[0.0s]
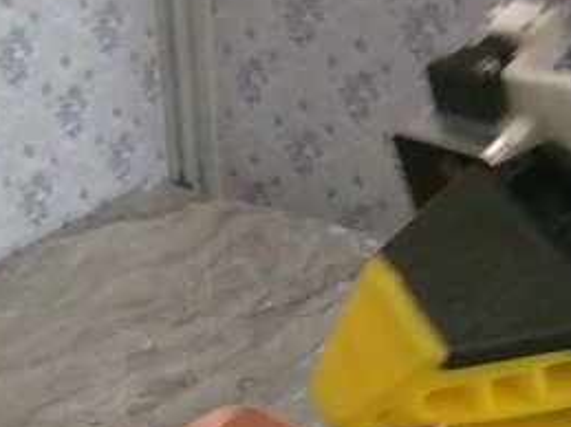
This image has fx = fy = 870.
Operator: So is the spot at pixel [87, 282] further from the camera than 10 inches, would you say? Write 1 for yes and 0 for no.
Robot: 1
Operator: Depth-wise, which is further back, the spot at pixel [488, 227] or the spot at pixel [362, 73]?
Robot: the spot at pixel [362, 73]
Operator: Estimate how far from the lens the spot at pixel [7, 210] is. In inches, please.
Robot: ~28.6 inches
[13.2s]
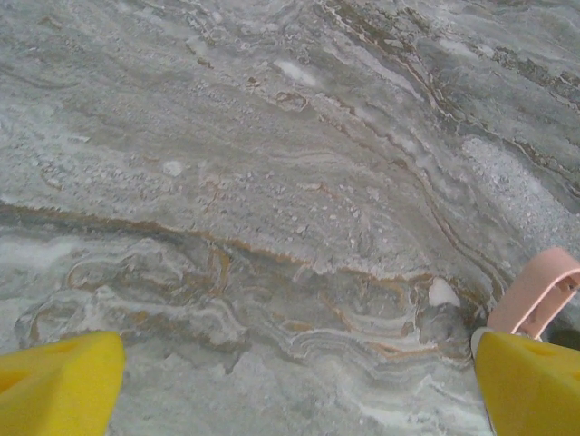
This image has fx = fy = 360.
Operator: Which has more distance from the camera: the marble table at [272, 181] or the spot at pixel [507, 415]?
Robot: the marble table at [272, 181]
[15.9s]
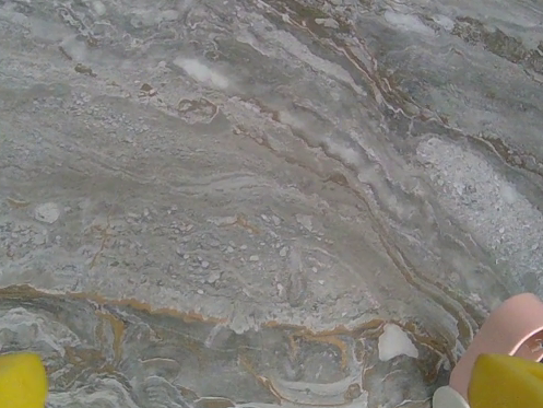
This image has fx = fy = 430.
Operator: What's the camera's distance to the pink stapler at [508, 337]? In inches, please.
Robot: ~6.5 inches
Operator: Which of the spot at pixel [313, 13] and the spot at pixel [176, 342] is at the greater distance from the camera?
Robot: the spot at pixel [313, 13]
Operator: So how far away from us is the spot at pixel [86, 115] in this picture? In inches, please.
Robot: ~8.6 inches
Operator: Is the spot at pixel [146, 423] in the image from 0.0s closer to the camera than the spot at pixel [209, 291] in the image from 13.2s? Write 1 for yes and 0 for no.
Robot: 0
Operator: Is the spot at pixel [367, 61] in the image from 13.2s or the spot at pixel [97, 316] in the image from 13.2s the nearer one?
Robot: the spot at pixel [97, 316] in the image from 13.2s
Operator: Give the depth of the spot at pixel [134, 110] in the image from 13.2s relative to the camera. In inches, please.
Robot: ~8.5 inches
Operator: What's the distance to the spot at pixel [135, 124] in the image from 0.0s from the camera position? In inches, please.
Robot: ~33.4 inches
